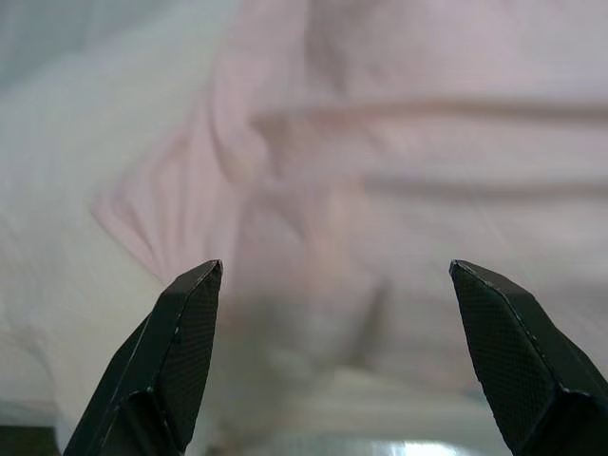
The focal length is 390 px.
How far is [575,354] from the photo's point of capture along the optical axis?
0.072 m

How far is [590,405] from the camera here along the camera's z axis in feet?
0.214

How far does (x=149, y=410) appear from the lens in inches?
2.69

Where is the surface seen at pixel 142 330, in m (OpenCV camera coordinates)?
(-0.033, 0.022, 0.078)

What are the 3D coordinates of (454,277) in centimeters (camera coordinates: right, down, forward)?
(4.4, 1.6, 11.3)

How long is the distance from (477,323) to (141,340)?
0.260 ft

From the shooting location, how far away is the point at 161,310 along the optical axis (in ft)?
0.272

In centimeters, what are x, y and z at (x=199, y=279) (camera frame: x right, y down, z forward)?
(-2.6, 1.4, 9.5)

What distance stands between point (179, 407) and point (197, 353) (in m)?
0.014

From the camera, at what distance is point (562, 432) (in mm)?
69

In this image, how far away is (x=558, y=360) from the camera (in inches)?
2.77

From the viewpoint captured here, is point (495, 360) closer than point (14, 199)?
Yes

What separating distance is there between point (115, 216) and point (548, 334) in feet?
0.813

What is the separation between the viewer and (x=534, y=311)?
82 millimetres

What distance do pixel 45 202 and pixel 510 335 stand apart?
0.287 meters

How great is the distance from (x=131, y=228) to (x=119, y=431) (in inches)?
7.98

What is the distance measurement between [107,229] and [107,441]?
0.216m

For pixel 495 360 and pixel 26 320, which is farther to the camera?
pixel 26 320

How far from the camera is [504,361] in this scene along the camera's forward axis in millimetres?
83

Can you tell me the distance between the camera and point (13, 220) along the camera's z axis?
0.848ft
